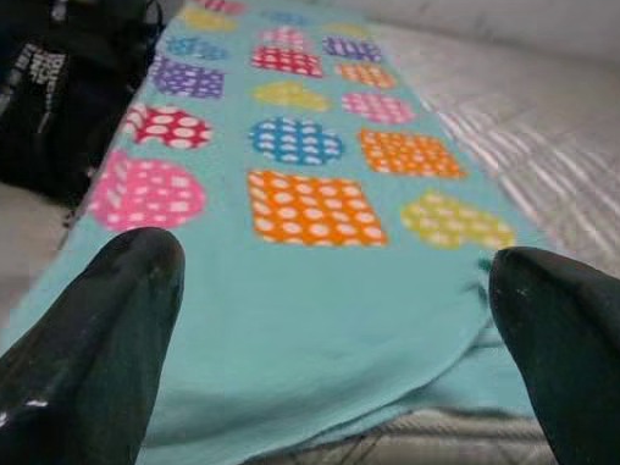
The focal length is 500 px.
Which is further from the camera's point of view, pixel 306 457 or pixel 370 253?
pixel 370 253

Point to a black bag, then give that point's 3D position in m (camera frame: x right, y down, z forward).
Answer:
(46, 95), at (-0.536, -0.278, 1.005)

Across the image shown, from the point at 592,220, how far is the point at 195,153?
1.601 ft

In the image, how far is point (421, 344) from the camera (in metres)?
0.35

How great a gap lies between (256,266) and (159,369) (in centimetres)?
32.5

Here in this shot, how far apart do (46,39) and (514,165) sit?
934 mm

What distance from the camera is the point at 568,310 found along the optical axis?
0.246 feet

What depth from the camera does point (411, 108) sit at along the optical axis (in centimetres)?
83.9

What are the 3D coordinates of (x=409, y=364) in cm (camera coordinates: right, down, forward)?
(6.6, 8.8, 33.3)

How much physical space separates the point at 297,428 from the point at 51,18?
106.7cm

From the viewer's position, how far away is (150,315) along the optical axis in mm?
82

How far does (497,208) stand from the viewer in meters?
0.59

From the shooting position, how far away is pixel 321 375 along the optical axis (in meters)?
0.31

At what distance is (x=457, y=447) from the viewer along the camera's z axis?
316mm

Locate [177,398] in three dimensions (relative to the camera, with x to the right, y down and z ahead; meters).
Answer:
(-0.078, 0.098, 0.294)

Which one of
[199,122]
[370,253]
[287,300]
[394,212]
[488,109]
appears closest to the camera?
[287,300]

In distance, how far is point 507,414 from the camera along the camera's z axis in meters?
0.33

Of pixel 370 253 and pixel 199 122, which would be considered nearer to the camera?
pixel 370 253
